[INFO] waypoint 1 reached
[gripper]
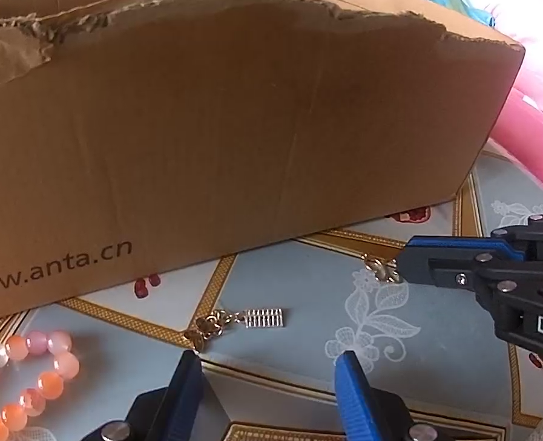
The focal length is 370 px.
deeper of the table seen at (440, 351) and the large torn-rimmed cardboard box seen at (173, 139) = table
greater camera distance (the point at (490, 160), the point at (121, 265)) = point at (490, 160)
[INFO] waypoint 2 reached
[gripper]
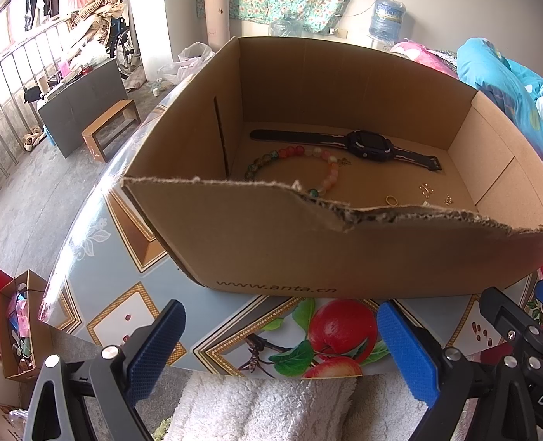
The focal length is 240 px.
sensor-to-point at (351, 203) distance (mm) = 210
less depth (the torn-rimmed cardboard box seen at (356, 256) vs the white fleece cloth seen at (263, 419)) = torn-rimmed cardboard box
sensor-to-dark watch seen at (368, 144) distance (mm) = 239
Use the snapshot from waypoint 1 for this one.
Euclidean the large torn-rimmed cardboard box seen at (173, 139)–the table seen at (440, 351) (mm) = 134
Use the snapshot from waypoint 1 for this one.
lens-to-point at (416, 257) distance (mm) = 140
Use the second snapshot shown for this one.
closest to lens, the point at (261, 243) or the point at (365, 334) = point at (261, 243)
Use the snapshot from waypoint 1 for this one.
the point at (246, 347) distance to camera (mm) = 132
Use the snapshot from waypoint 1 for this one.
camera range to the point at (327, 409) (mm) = 117
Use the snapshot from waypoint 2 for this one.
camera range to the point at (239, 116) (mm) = 251
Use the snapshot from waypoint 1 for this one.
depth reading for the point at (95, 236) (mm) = 121
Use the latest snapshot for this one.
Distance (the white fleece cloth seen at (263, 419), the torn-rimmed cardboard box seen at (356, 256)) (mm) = 136
